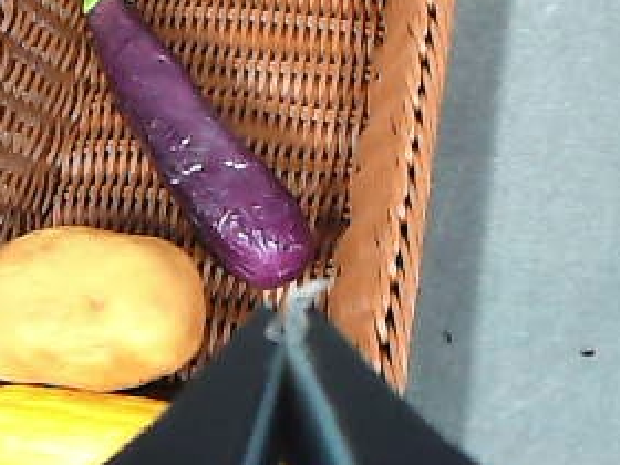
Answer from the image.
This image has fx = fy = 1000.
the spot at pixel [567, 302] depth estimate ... 39.7 centimeters
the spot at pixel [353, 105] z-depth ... 42.0 centimeters
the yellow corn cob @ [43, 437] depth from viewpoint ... 35.7 centimeters
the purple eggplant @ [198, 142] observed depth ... 37.7 centimeters
